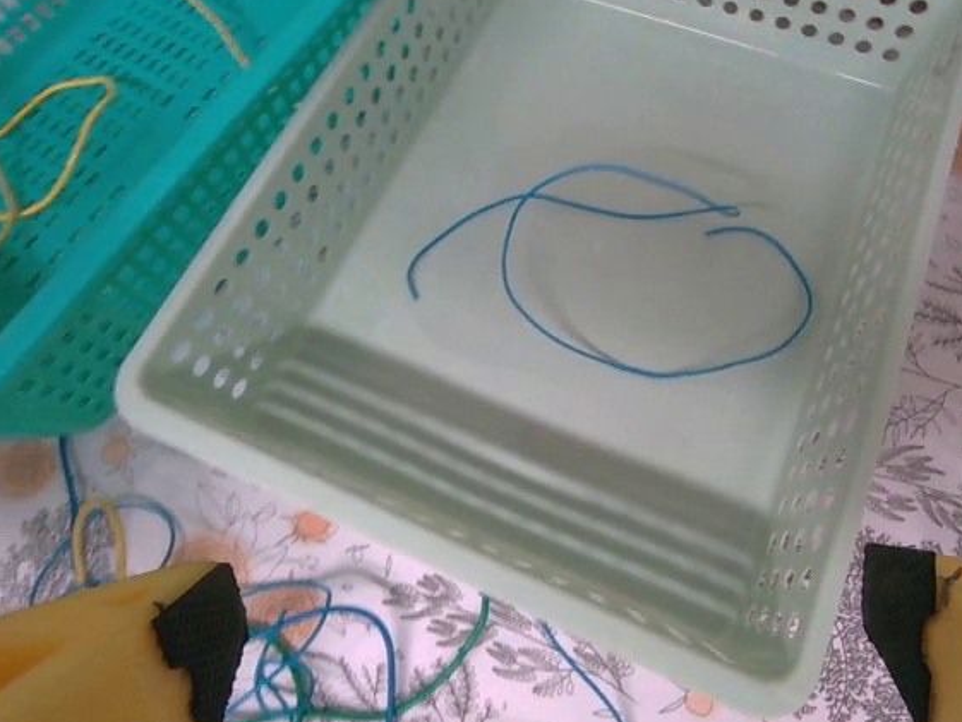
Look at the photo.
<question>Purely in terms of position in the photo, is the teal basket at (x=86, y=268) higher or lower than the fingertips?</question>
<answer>The teal basket at (x=86, y=268) is higher in the photo.</answer>
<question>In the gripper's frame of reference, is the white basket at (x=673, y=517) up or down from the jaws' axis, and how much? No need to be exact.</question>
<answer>Move the gripper 12 centimeters down.</answer>
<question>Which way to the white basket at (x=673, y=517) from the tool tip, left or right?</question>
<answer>right</answer>
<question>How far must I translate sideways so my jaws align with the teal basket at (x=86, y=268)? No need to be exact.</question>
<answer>Best guess: 16 centimeters to the left.</answer>
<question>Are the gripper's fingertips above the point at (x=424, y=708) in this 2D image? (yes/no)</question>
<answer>Yes.</answer>
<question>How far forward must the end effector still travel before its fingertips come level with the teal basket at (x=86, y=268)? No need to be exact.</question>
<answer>15 centimeters forward.</answer>
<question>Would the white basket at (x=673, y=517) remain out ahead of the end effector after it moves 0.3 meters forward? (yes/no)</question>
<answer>no</answer>
